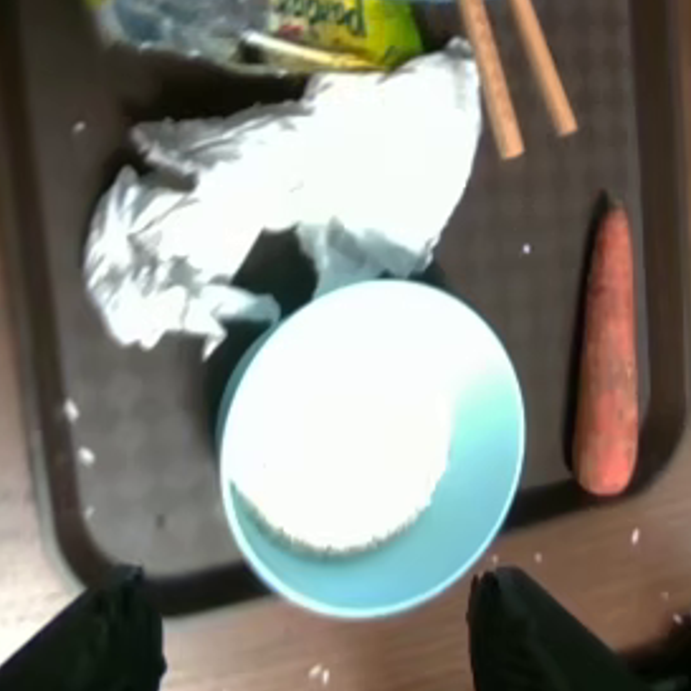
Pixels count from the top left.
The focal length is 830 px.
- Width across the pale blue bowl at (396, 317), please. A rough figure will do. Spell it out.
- eleven centimetres
